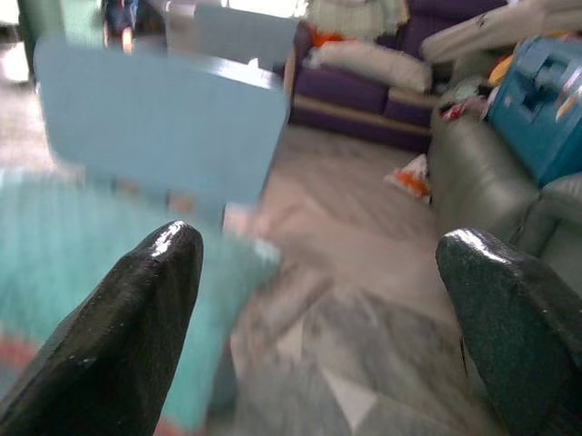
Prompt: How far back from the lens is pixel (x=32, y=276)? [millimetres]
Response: Approx. 399 mm.

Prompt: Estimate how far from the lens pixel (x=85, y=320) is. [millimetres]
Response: Approx. 65 mm.

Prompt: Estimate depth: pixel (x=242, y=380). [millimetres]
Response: Approx. 873 mm.

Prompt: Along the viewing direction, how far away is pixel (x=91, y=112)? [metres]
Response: Approx. 0.561 m.

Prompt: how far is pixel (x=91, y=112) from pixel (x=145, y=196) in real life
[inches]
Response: Approx. 5.8 in.

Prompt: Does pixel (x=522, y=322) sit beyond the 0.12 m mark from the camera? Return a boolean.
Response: False

